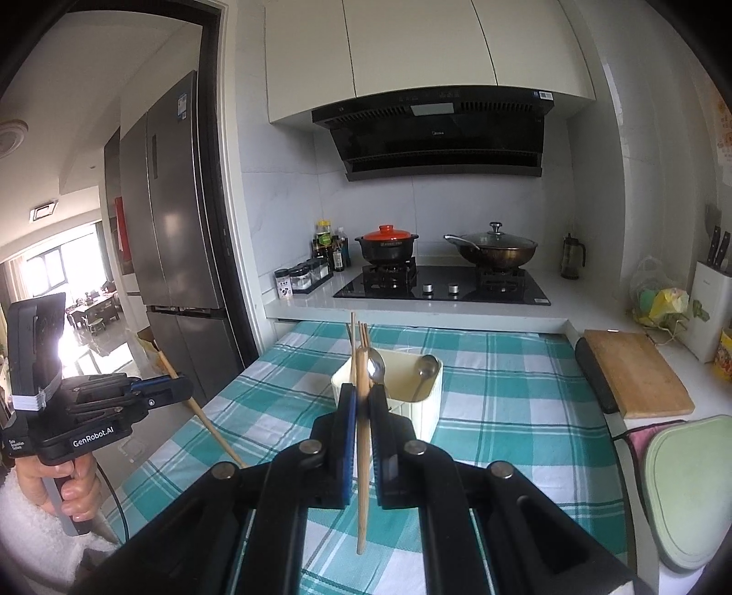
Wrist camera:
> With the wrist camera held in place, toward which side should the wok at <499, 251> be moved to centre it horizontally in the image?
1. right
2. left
2
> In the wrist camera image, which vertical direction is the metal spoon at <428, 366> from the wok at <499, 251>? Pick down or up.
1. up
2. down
2
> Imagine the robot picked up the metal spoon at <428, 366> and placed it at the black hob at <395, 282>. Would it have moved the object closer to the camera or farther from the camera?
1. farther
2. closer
1
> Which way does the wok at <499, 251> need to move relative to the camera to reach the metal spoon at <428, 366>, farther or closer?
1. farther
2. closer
2
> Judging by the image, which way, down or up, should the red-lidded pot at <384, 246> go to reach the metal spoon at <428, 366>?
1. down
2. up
1
